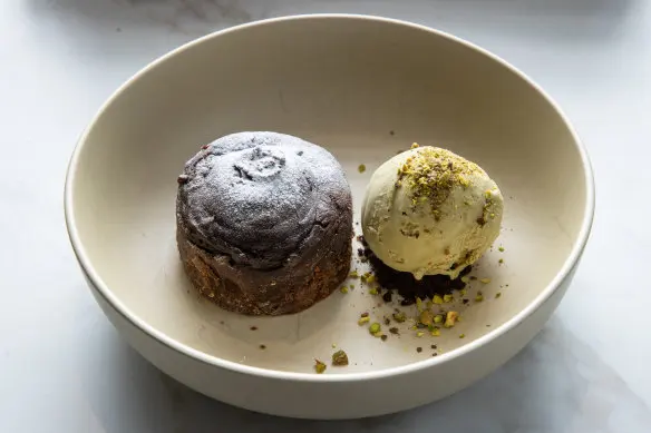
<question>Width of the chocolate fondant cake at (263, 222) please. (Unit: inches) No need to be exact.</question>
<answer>About 3 in</answer>
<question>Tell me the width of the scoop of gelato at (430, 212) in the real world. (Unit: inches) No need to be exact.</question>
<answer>About 2 in</answer>
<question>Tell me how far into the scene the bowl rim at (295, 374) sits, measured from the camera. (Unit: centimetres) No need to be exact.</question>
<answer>About 40 cm</answer>
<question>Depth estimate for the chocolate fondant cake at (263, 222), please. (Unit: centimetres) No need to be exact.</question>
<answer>About 45 cm</answer>
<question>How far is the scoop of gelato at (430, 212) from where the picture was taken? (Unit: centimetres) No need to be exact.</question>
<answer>About 45 cm</answer>
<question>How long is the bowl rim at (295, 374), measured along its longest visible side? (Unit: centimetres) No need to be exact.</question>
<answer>About 18 cm</answer>
